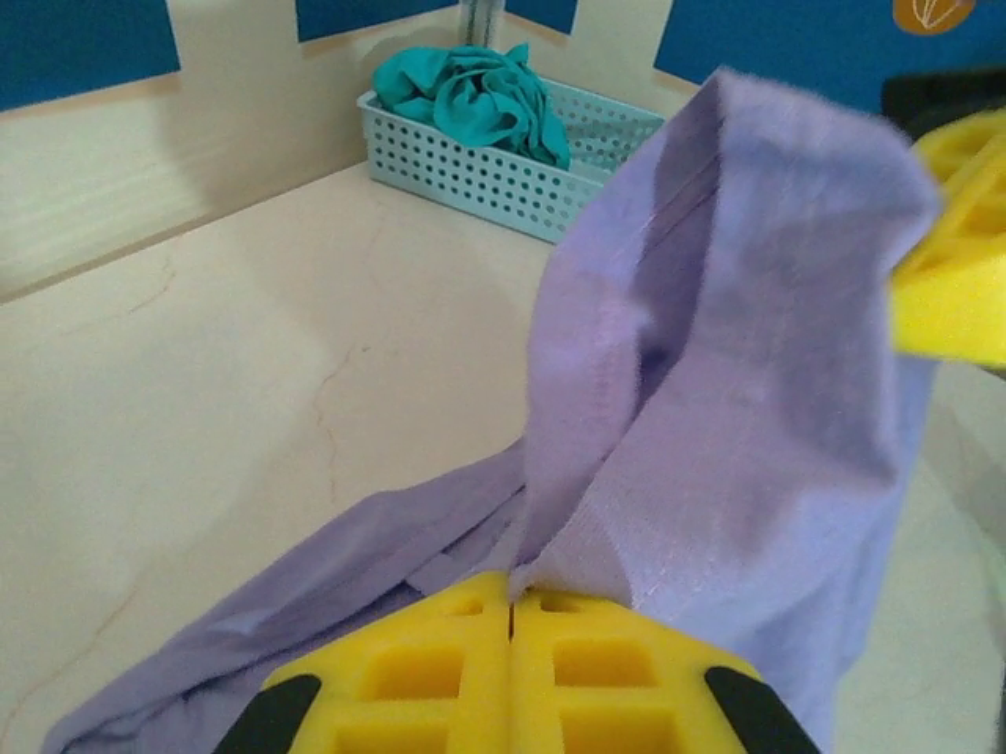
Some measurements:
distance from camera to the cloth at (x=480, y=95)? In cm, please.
around 59.9 centimetres

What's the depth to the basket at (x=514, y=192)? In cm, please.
around 60.5 centimetres

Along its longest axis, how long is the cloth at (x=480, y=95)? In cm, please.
around 17.7 centimetres

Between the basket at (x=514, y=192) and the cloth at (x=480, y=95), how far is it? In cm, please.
around 10.0 centimetres

